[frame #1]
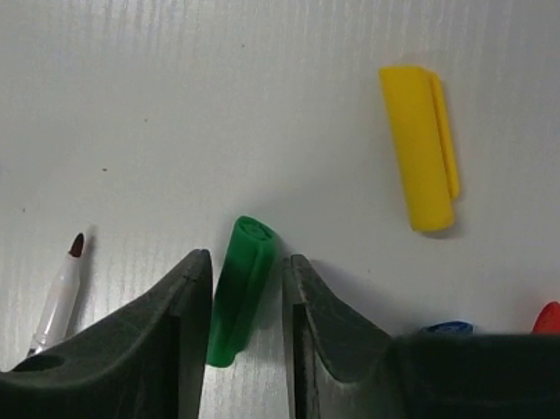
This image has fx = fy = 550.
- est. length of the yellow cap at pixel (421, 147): 42 mm.
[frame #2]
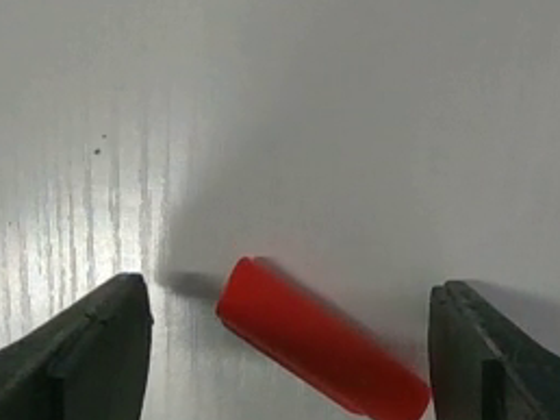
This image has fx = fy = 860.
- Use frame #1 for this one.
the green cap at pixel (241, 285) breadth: 12 mm.
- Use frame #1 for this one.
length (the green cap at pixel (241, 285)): 42 mm.
